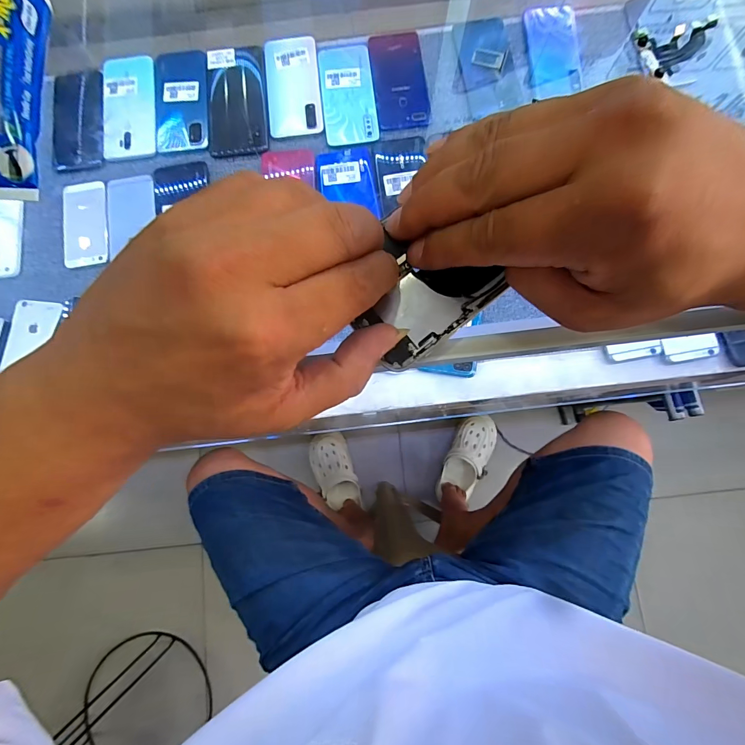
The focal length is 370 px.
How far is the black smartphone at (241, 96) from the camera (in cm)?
52.9
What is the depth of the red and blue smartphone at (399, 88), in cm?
52.7
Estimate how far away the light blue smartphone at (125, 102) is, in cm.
53.1
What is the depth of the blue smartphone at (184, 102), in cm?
52.9
